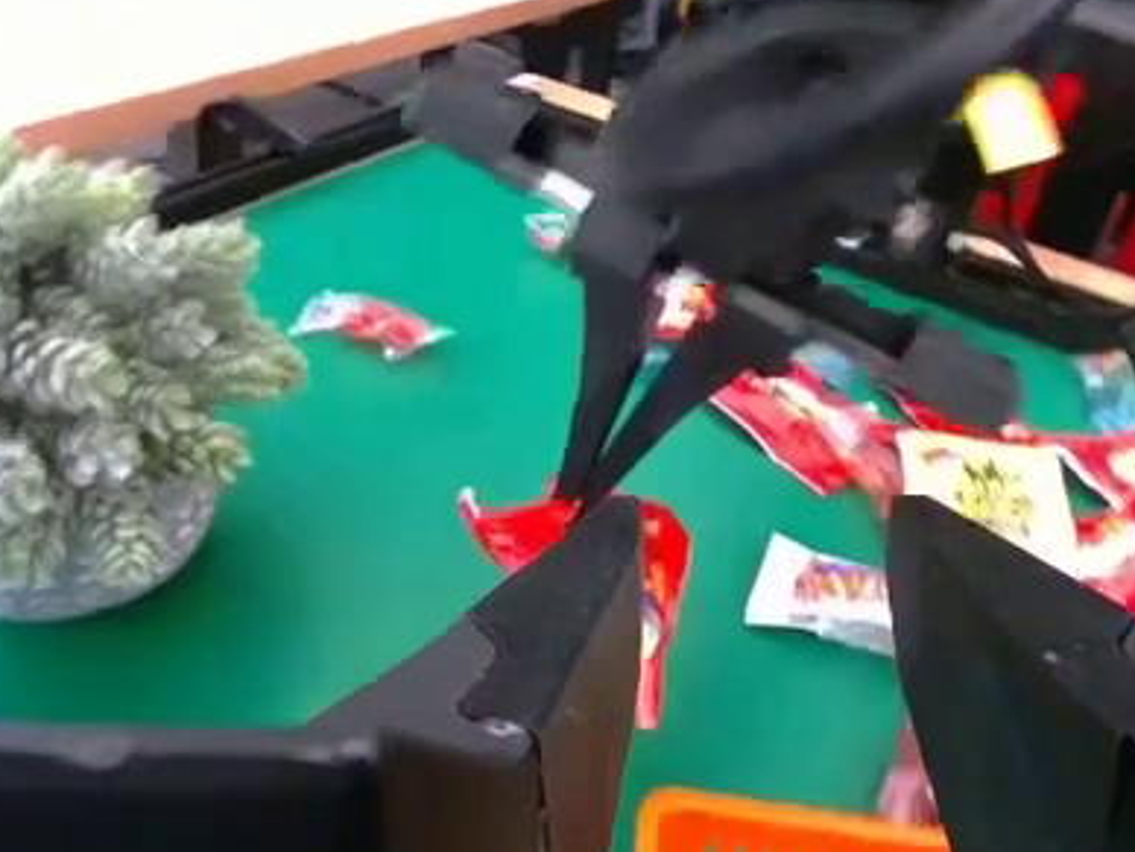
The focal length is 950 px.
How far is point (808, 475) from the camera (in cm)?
44.5
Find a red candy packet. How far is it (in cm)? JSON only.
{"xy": [358, 317], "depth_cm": 47.4}
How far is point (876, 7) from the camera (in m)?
0.219
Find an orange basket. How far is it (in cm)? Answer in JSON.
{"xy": [724, 844], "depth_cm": 23.1}
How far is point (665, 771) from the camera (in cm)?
30.6
